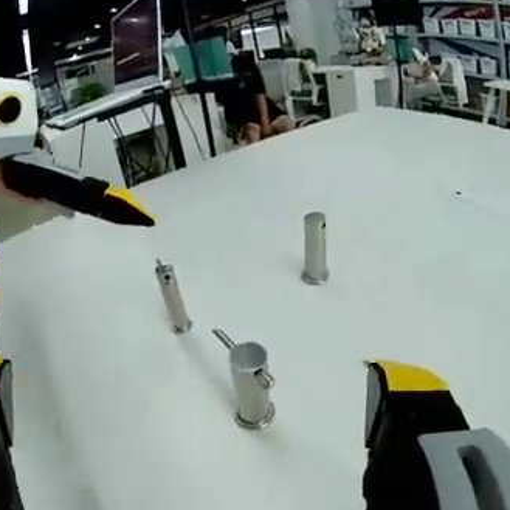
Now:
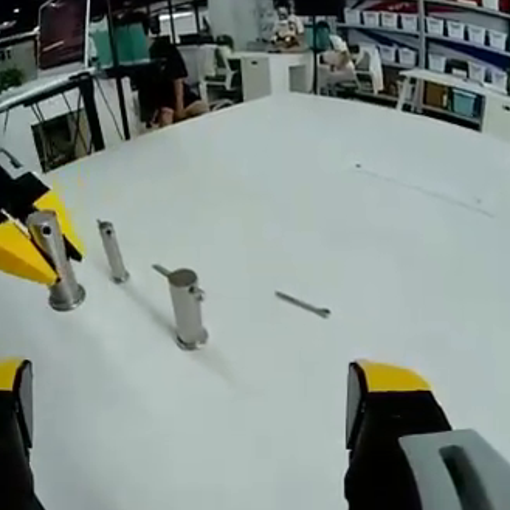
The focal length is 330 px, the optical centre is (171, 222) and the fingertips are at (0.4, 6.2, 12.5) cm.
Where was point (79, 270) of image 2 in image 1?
[136, 311]
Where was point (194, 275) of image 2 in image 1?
[262, 350]
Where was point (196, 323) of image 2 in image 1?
[260, 402]
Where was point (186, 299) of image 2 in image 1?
[250, 381]
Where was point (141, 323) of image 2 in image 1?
[199, 386]
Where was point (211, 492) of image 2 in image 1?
out of view
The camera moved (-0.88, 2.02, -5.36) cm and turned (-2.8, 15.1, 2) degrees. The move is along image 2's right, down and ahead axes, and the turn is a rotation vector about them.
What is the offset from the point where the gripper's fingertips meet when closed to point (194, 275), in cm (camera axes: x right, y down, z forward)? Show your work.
Same point in image 1: (262, 350)
Lens distortion: too large to triangulate
Depth ≈ 21.4 cm
Right of the camera = (x - centre x) * depth / focal length = (194 - 171) * 21.4 / 330 = 1.5 cm
Down from the camera = (y - centre y) * depth / focal length = (275 - 222) * 21.4 / 330 = 3.4 cm
From the fingertips = (right, down, depth) - fingertips = (1.5, 3.4, 21.4) - (0.4, 6.2, 12.5) = (1.1, -2.8, 8.9) cm
Between the fingers? no
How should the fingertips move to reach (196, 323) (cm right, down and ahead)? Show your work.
Same point in image 1: (260, 402)
Lens distortion: too large to triangulate
Depth ≈ 22.7 cm
Right of the camera ≈ 1.7 cm
Down from the camera ≈ 7.2 cm
From the fingertips = (right, down, depth) - fingertips = (1.7, 7.2, 22.7) - (0.4, 6.2, 12.5) = (1.3, 1.0, 10.2) cm
Between the fingers? no
